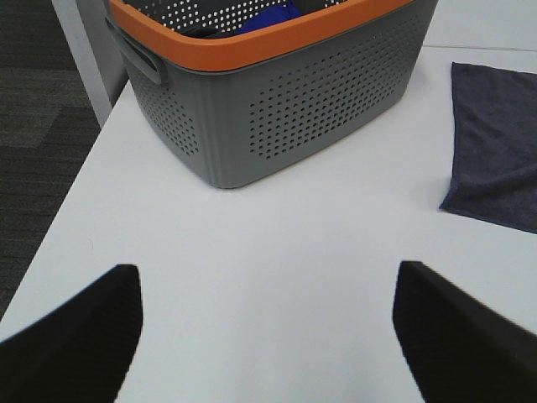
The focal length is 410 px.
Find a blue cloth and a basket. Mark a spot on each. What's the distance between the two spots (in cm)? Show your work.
Blue cloth: pixel (277, 14), depth ≈ 60.3 cm
Basket: pixel (243, 105), depth ≈ 38.4 cm
Offset across the image ≈ 17.6 cm
Depth offset = 60.3 − 38.4 = 21.9 cm
Straight-line distance = √(offset across the image² + depth offset²) = √(17.6² + 21.9²) = 28.1 cm
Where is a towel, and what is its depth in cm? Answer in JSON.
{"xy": [492, 189], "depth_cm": 46.3}
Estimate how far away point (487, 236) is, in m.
0.439
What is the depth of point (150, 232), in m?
0.441
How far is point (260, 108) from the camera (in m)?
0.399
